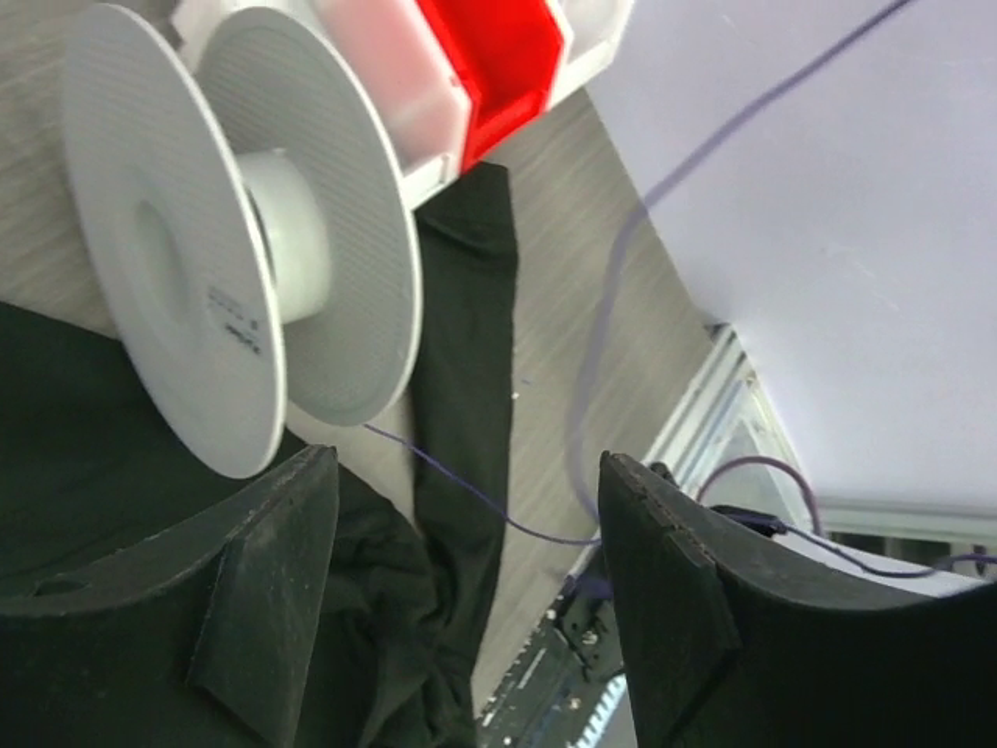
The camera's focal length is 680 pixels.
Prompt: For the next grasp on the cloth seen at (7, 466), shift left or shift right? Answer in a sentence.
Response: In this image, the cloth seen at (7, 466) sits on the gripper's left.

Prompt: After going 0.2 meters forward, am I still short of the cloth seen at (7, 466)? (Y/N)
Response: N

